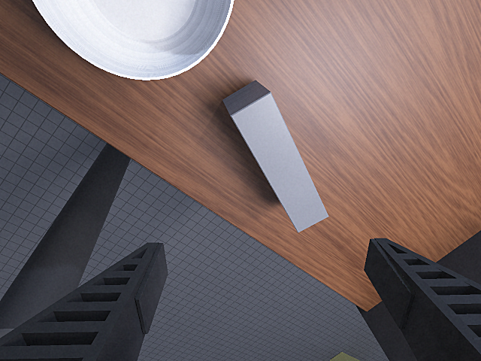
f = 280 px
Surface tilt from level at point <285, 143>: 0°
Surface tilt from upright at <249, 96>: 0°
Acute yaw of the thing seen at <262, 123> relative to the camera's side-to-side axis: 62°
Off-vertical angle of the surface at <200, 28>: 42°
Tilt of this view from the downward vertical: 31°
